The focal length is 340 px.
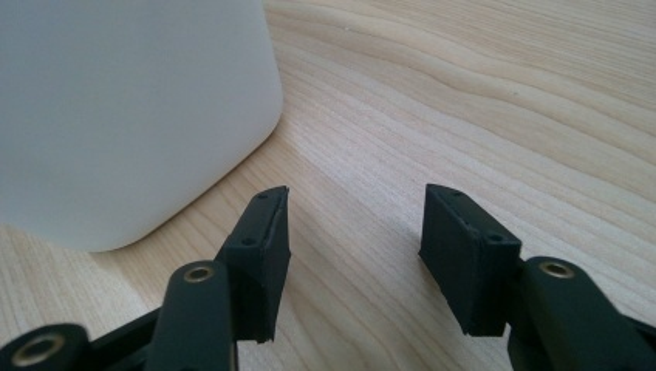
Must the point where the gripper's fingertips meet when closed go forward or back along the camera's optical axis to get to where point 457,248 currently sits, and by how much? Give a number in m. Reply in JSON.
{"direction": "back", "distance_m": 0.040}

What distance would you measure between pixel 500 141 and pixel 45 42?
141mm

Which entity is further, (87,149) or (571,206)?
(571,206)

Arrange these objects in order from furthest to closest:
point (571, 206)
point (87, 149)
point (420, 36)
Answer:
point (420, 36) → point (571, 206) → point (87, 149)

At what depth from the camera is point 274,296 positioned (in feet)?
0.25

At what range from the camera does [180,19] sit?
0.09m

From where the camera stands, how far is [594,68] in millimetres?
143

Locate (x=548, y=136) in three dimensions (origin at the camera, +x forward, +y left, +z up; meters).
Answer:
(0.127, -0.084, 0.018)

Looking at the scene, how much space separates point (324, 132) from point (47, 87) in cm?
9.2

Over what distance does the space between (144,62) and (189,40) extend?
14mm

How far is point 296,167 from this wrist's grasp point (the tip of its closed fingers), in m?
0.03

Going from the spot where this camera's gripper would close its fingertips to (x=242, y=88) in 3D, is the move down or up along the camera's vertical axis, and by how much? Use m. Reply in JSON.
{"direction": "up", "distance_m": 0.041}

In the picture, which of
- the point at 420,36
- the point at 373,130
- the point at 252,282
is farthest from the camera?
the point at 420,36

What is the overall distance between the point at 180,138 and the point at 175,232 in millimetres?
37

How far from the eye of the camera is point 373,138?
0.452ft

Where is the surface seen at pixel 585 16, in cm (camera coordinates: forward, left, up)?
(16.3, -12.6, 8.2)

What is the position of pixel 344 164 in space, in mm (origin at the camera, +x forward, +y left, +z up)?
(132, -7, 8)

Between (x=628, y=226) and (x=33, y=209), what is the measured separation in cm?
17.7

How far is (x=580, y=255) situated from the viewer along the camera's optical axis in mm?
102

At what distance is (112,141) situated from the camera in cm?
9.5

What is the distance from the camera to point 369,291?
10.5cm

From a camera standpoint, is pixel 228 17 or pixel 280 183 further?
pixel 280 183

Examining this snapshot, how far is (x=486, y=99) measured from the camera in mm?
142

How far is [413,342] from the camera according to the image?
0.312 feet

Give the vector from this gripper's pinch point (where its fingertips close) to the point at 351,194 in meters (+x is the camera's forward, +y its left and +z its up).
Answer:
(0.012, 0.000, 0.003)
